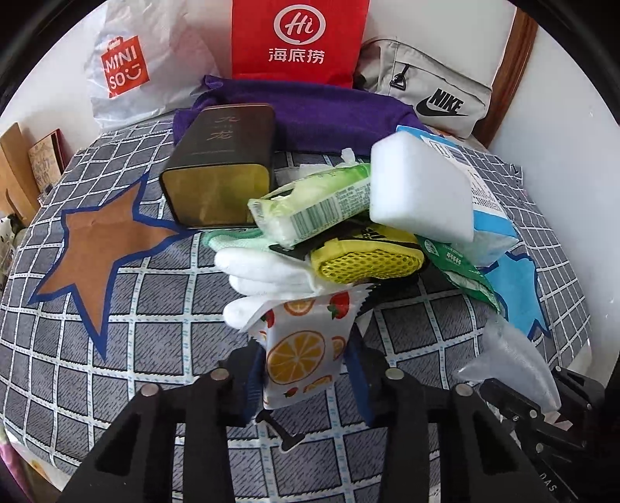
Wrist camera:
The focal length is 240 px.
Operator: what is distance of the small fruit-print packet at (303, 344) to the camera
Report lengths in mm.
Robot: I'd estimate 95 millimeters.
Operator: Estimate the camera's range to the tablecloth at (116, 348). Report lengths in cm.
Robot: It's about 11.8 centimeters away.
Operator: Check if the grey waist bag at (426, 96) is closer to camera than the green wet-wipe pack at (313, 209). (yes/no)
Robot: no
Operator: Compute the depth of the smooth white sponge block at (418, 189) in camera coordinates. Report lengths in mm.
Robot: It's about 106 millimeters away.
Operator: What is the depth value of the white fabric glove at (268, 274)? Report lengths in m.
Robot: Approximately 0.128 meters.
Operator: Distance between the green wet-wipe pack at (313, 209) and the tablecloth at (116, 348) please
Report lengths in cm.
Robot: Around 15.8 centimeters, point to point.
